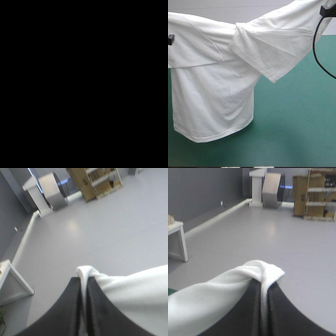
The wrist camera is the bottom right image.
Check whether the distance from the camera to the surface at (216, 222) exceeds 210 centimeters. Yes.
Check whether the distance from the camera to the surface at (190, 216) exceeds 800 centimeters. No.
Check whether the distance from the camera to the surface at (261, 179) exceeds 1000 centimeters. No.
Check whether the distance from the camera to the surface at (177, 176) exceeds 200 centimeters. Yes.
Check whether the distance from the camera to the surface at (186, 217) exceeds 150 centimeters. Yes.
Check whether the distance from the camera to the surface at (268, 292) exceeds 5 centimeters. Yes.
